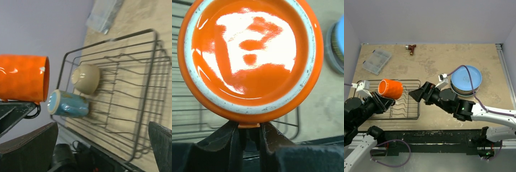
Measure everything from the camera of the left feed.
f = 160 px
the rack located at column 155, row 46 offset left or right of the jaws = Right: 0.10 m.
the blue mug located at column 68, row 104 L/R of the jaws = Left.
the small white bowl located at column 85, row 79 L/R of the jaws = Left.
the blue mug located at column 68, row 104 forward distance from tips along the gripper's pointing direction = 0.25 m.
